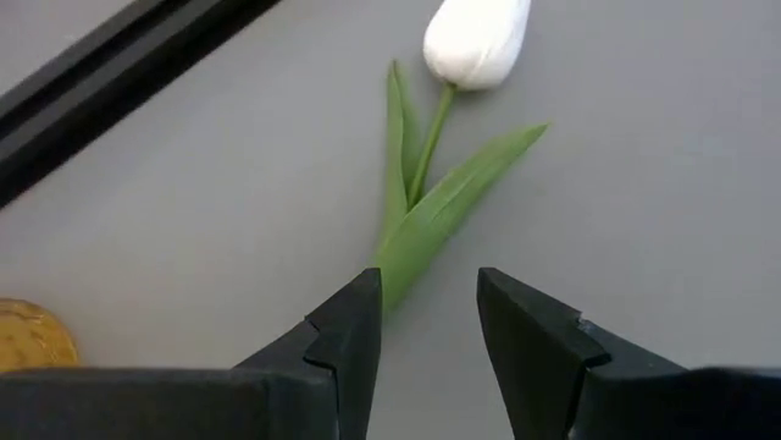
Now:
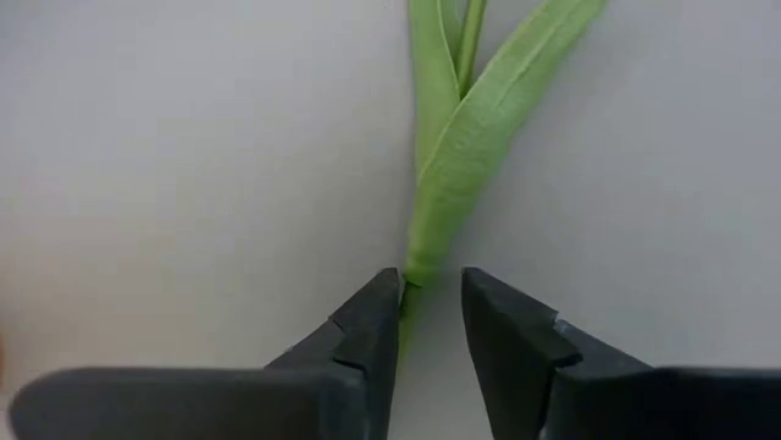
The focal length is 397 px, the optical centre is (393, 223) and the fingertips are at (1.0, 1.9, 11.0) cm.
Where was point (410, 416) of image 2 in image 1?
out of view
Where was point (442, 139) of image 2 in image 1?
[394, 234]
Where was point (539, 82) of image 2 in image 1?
[466, 204]
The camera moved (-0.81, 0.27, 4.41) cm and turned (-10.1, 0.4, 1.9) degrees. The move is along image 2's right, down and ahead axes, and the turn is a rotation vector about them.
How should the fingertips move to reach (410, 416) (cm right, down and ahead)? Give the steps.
Match in image 1: out of view, so can't triangulate
Estimated depth: about 11.4 cm
Right of the camera = (x - centre x) * depth / focal length = (410 - 393) * 11.4 / 397 = 0.5 cm
Down from the camera = (y - centre y) * depth / focal length = (416 - 223) * 11.4 / 397 = 5.5 cm
Offset = (right, down, depth) - fingertips = (0.5, 5.5, 11.4) - (1.0, 1.9, 11.0) = (-0.5, 3.6, 0.4) cm
Would the fingertips close on that exact spot? no
